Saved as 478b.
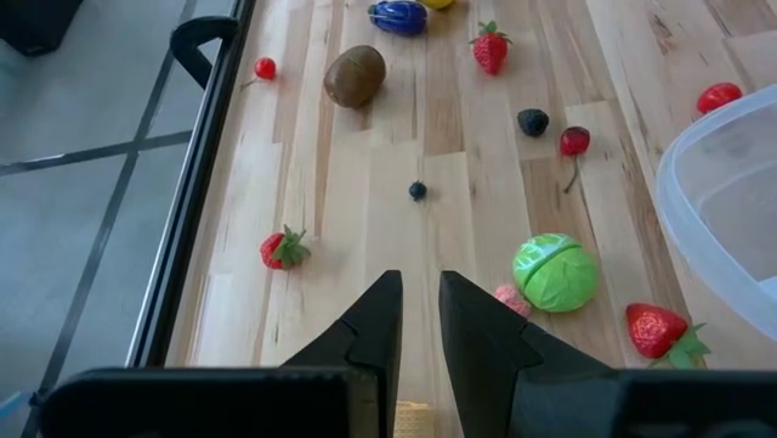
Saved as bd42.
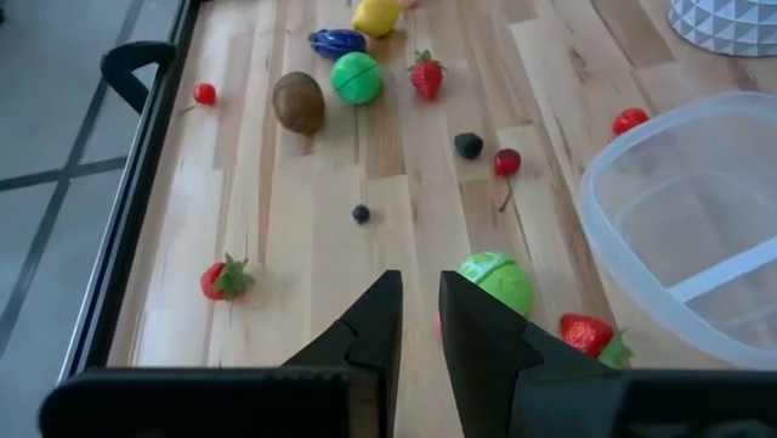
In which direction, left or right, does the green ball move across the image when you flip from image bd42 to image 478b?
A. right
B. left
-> A
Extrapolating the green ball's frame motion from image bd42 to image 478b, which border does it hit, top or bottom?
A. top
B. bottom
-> B
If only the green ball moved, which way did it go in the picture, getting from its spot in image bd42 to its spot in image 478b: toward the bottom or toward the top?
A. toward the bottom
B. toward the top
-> A
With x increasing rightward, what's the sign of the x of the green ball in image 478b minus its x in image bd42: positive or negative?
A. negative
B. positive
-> B
